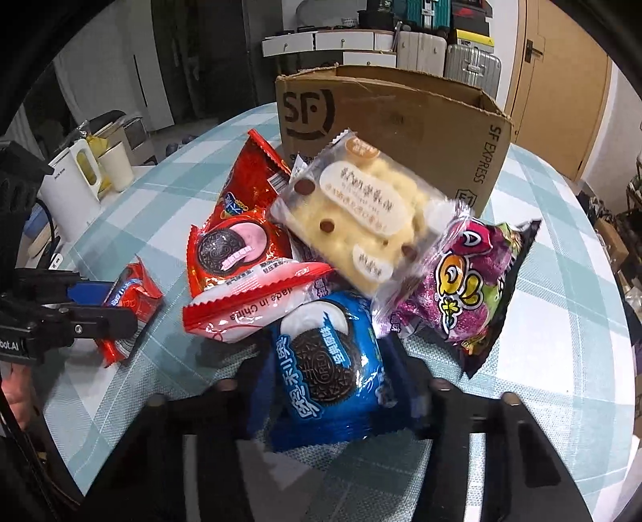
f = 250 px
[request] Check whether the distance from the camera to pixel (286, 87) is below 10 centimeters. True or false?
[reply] False
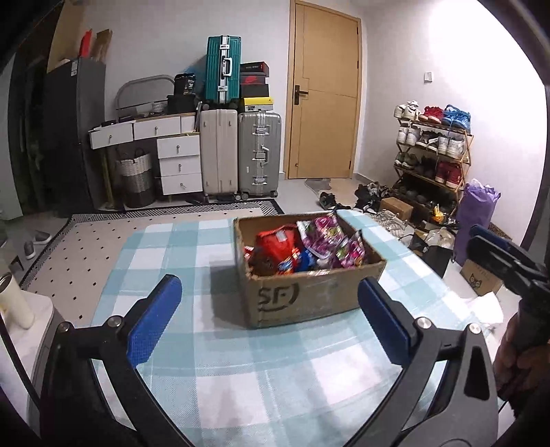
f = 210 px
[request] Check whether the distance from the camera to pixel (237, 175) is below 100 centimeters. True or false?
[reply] False
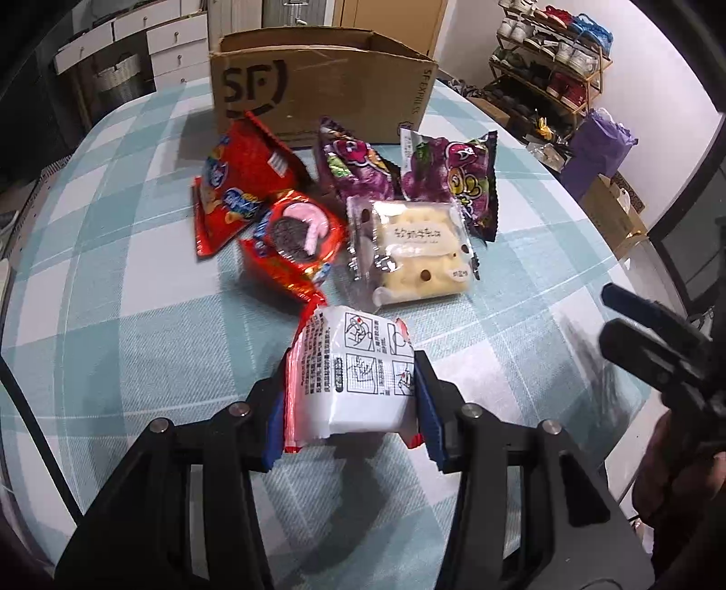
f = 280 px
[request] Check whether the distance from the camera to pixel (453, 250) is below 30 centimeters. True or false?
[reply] True
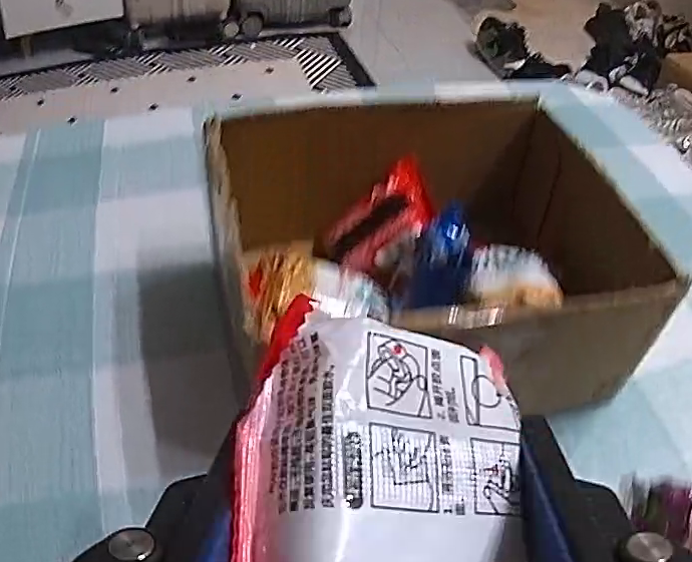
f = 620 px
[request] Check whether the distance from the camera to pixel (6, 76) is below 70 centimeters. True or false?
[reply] False
